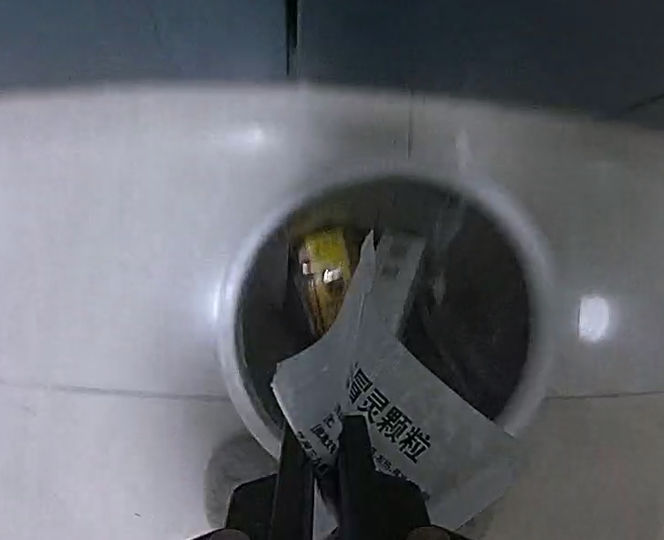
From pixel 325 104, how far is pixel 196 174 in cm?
17.8

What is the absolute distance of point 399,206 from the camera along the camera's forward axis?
502 mm

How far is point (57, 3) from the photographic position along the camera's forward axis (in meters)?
0.317

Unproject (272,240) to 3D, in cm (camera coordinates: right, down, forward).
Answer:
(-4.9, -2.4, 46.3)

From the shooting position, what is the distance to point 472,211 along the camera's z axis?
1.421 feet

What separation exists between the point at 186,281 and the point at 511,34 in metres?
0.465

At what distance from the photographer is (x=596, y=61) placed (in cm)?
40.1

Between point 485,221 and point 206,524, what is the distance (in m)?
0.534

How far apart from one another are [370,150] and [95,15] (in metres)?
0.401

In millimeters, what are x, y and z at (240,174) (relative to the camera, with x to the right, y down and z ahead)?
(-109, -115, 669)

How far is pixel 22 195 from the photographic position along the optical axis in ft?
2.122

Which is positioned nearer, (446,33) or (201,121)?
(446,33)

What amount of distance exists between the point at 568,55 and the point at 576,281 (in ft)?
1.300

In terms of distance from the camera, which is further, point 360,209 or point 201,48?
point 360,209

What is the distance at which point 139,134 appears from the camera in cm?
65.6

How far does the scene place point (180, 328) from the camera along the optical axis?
0.672 meters

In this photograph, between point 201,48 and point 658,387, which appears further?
point 658,387

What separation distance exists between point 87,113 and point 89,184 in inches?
3.57

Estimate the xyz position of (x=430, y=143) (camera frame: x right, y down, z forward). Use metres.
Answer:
(0.124, -0.159, 0.695)

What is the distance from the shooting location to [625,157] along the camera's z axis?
28.23 inches

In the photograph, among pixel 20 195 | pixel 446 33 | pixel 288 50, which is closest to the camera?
pixel 446 33

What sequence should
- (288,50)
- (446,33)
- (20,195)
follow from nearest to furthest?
1. (446,33)
2. (288,50)
3. (20,195)

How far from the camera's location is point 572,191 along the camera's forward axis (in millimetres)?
713
